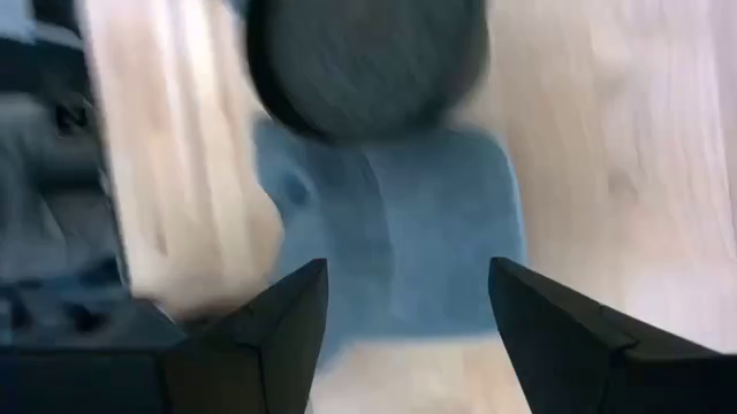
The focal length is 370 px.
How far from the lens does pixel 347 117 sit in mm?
166

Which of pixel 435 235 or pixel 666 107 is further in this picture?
pixel 435 235

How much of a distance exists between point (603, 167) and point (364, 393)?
22.4cm

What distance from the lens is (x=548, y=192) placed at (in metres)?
0.207

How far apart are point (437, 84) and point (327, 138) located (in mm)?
56

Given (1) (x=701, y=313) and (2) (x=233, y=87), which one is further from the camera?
(2) (x=233, y=87)

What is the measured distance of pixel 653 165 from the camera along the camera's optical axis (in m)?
0.183

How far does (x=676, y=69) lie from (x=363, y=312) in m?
0.231

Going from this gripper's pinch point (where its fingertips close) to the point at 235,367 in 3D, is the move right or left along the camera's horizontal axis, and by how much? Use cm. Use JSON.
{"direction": "left", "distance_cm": 2.9}

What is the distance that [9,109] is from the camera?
1.358ft

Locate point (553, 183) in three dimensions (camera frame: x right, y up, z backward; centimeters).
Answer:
(10.2, 1.5, -20.5)

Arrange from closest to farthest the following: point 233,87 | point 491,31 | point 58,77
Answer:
point 491,31, point 233,87, point 58,77

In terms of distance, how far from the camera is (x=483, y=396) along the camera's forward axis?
23.3cm

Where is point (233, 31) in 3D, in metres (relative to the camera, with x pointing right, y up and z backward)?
(-0.122, 0.159, -0.327)

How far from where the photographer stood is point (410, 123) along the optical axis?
0.152 meters

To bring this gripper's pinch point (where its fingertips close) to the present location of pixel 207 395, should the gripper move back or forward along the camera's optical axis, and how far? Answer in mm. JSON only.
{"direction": "back", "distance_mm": 65}

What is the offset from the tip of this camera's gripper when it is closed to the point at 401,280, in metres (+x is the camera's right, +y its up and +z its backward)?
(0.011, -0.030, -0.148)

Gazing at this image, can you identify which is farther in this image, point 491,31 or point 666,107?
point 491,31

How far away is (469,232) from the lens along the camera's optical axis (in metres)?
0.231

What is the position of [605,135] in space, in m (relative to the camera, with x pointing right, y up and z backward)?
(0.124, 0.039, -0.193)

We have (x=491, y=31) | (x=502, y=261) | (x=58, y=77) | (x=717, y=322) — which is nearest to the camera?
(x=502, y=261)

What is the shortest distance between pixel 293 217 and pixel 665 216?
243mm

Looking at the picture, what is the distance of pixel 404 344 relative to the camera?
260mm

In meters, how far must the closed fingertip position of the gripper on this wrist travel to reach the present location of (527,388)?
0.042

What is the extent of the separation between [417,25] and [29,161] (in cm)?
49.8

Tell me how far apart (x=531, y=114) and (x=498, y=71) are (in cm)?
3.3

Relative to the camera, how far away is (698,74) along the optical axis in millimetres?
170
